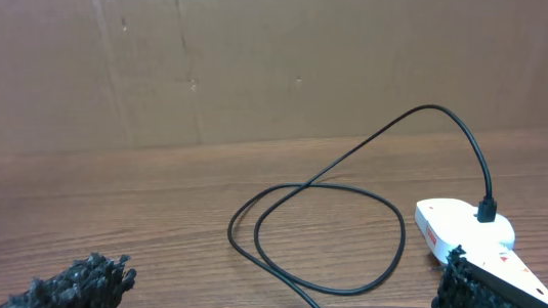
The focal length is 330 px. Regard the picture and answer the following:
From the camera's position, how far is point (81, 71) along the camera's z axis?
603 millimetres

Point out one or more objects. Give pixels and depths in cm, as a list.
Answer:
- cardboard wall [265,52]: 57.6 cm

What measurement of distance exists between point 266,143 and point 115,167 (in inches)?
10.71

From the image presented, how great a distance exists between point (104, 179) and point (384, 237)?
44.3 cm

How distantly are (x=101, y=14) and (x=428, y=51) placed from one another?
55.9cm

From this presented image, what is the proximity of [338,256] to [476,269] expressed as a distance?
28.2 centimetres

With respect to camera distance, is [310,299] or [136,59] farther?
[136,59]

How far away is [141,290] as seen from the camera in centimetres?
33.3

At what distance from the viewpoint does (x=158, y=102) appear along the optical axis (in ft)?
2.042

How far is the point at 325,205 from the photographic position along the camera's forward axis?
0.436 meters

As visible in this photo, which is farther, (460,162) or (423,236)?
(460,162)

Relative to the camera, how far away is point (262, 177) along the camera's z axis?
1.686 ft

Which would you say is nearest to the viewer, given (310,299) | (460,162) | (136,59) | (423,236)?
(310,299)

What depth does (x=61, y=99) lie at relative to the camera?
62.8 centimetres

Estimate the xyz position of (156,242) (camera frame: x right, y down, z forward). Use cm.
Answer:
(-13.9, 10.5, 39.8)

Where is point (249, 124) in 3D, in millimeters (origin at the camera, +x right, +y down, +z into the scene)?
(-46, -56, 632)

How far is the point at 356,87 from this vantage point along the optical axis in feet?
1.947

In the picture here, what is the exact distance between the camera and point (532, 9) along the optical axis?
0.526 meters
